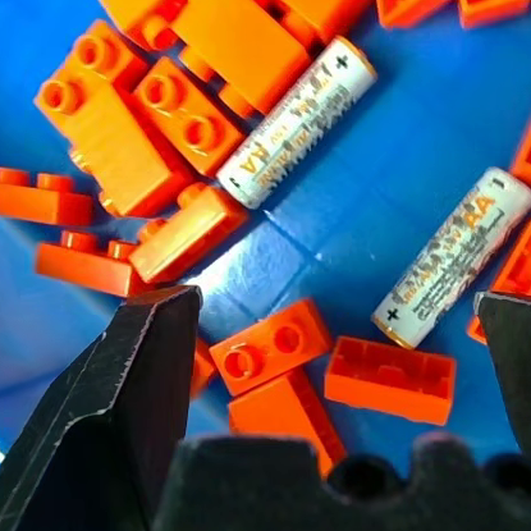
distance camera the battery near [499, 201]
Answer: 0.12 m
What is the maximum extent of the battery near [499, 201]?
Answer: 0.05 m
